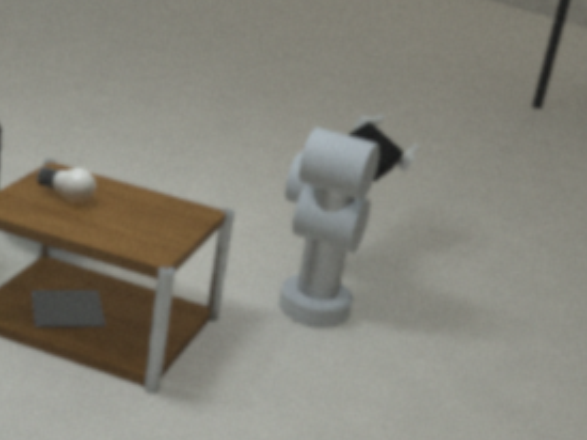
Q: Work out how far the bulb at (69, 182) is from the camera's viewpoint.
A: 1.23m.
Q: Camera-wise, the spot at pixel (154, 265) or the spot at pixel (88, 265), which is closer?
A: The spot at pixel (154, 265).
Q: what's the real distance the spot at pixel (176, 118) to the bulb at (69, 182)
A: 0.92m.
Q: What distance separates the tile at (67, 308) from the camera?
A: 1.30m.
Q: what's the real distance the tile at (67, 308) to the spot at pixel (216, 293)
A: 0.21m.
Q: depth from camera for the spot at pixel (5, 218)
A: 1.18m.
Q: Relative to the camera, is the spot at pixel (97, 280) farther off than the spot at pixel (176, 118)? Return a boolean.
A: False
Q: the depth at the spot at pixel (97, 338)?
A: 1.25m.
